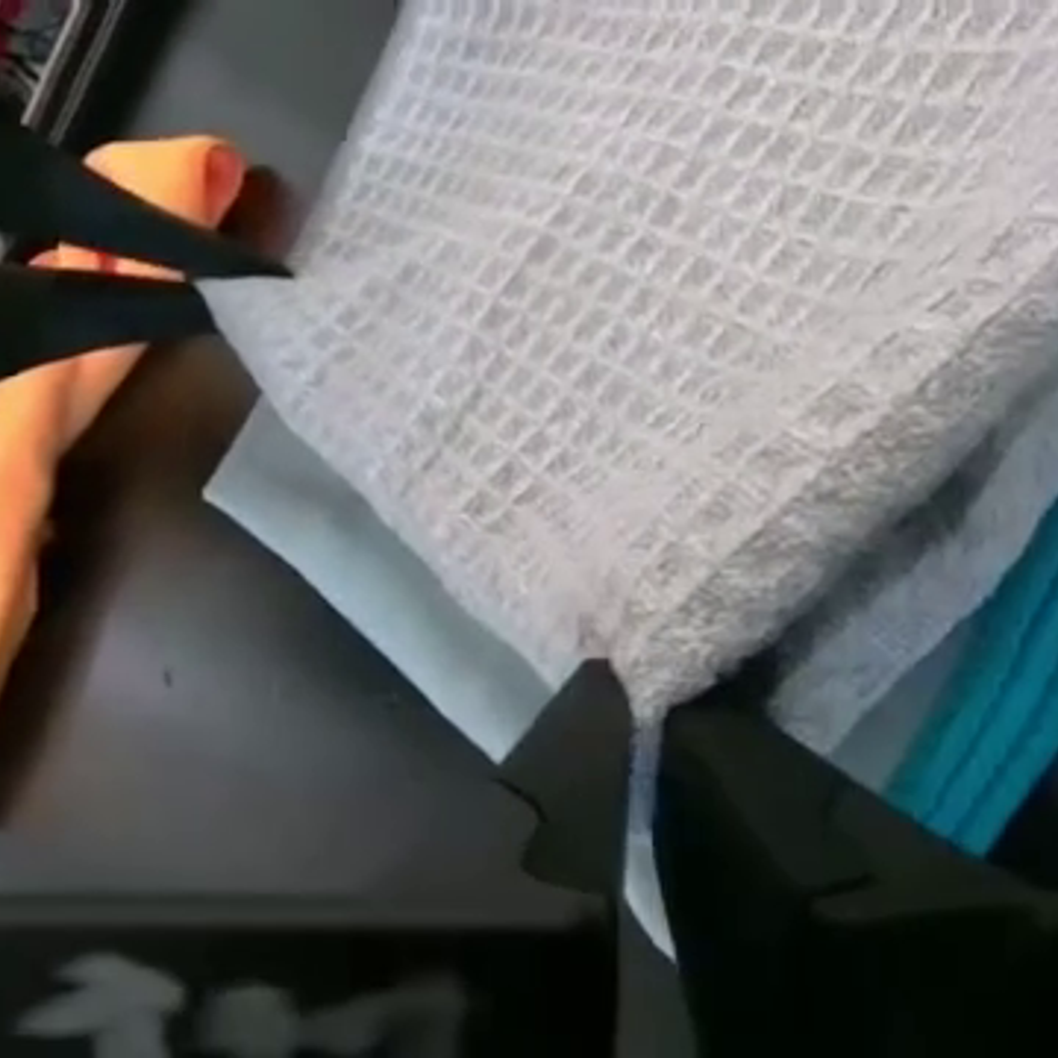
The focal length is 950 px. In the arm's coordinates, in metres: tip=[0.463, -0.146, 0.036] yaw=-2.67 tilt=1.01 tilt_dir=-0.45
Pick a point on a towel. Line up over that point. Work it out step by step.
Towel: pixel (1053, 621)
Going straight down, the gripper lands at: (806, 740)
Error right in the picture ≈ 0.036 m
Error up in the picture ≈ 0.010 m
Picture right, in the arm's axes = (cos(yaw), sin(yaw)) = (cos(-2.67), sin(-2.67)) = (-0.891, -0.454)
Picture up, in the arm's axes = (-sin(yaw), cos(yaw)) = (0.454, -0.891)
Move = error right × picture right + error up × picture up = 0.036 × (-0.891, -0.454) + 0.010 × (0.454, -0.891) = (-0.028, -0.025) m
Goal = tip + move = (0.463, -0.146) + (-0.028, -0.025) = (0.435, -0.171) m
Length of the move = √((-0.028)² + (-0.025)²) = 0.038 m
Lined up before the move (within 0.02 m)? 0.038 ≥ 0.02, so no
